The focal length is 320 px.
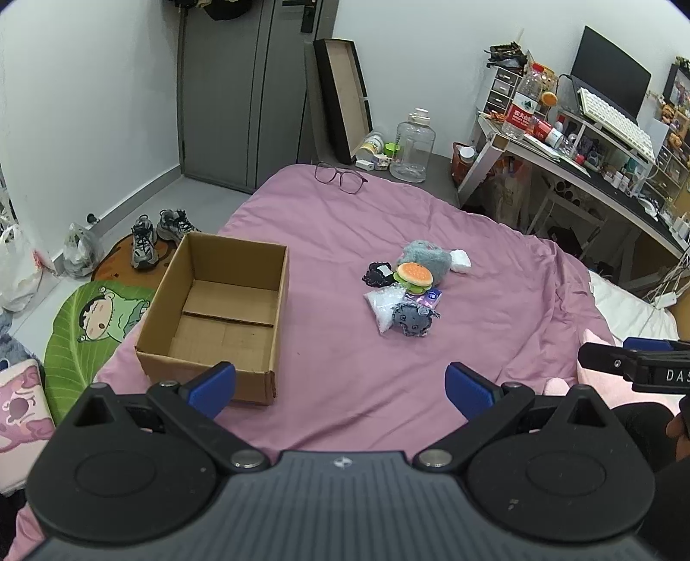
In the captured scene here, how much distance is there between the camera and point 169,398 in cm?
8.1

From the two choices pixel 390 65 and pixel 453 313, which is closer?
pixel 453 313

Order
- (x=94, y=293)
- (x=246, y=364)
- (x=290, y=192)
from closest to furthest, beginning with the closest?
(x=246, y=364) → (x=290, y=192) → (x=94, y=293)

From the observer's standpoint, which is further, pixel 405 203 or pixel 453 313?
pixel 405 203

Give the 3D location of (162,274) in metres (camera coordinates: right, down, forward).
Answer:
(-0.677, -0.049, 1.078)

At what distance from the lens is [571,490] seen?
41mm

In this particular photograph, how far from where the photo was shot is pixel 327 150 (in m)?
0.939

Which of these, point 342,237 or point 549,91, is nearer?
point 342,237

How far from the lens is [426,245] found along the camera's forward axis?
0.567 meters

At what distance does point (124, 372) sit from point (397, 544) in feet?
1.422

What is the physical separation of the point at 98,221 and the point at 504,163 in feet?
5.539

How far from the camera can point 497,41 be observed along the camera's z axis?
2.619ft

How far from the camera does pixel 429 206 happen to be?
29.66 inches

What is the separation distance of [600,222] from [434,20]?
97.7 centimetres

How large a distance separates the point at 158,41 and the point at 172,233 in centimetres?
95.1

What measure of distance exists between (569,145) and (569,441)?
1.095 m

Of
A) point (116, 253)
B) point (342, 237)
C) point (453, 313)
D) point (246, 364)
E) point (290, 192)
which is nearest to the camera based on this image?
point (246, 364)

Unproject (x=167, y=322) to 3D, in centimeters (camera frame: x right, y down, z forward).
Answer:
(-23.1, 4.5, 38.0)

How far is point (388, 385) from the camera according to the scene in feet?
1.345

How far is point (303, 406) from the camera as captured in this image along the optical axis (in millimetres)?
377

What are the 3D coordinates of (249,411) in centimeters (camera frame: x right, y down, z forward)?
(-11.3, 15.0, 35.8)

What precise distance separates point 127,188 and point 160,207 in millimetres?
207

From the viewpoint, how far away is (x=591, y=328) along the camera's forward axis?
0.547 m
